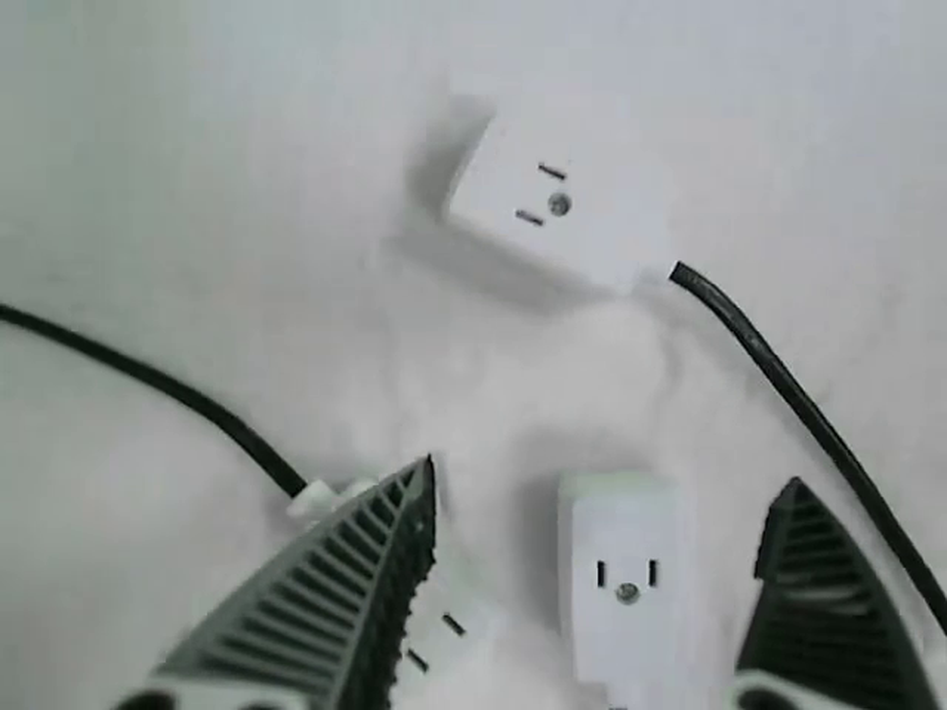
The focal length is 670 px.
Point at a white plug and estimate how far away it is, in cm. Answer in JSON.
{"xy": [616, 516], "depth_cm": 15.8}
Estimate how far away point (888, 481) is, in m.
0.180
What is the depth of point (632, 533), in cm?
15.8
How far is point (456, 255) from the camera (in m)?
0.179
